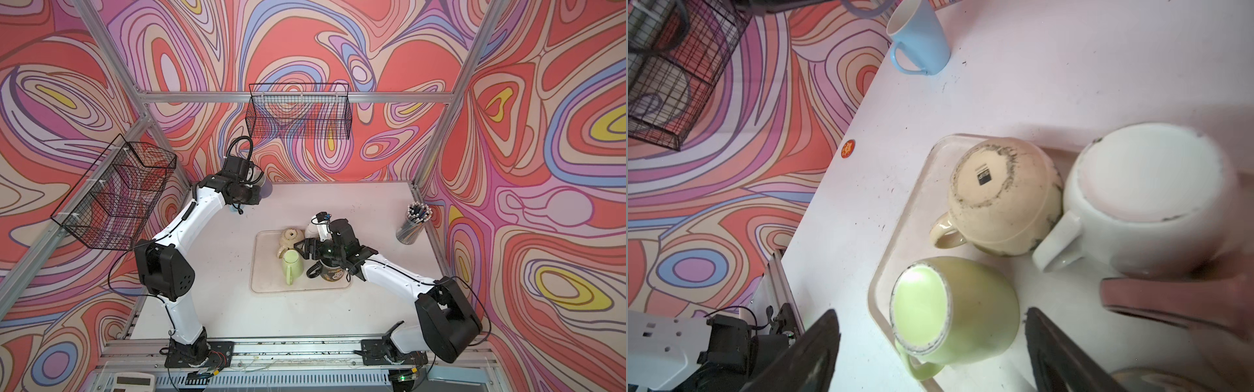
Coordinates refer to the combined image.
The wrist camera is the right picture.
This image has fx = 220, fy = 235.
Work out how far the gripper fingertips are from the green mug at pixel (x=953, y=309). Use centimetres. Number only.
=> 5.5
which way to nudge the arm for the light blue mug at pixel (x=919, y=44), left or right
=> left
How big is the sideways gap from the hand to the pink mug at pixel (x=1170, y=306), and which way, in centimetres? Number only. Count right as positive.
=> 11.3
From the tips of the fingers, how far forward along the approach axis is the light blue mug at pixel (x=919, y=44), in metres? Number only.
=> 0.380
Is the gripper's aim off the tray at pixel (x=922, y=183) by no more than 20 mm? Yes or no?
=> No
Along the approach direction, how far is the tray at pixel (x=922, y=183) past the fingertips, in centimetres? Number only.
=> 25.4
